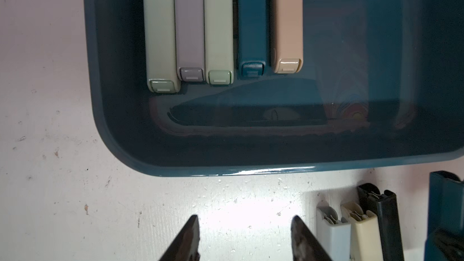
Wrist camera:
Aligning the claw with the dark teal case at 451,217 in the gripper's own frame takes 20.7cm to the right and 7.6cm down.
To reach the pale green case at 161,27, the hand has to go left.
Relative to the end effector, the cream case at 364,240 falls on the right.
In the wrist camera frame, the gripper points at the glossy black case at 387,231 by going down.
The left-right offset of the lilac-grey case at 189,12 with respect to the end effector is 5.0cm to the left.
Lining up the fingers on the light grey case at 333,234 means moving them 9.8cm to the right and 10.6cm down.
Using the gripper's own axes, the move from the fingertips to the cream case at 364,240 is 13.5cm to the right, 11.8cm down and 6.8cm forward.
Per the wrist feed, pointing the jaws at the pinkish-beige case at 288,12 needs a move up.
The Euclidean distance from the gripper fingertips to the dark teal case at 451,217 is 23.0cm.
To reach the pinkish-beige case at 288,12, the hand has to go right.
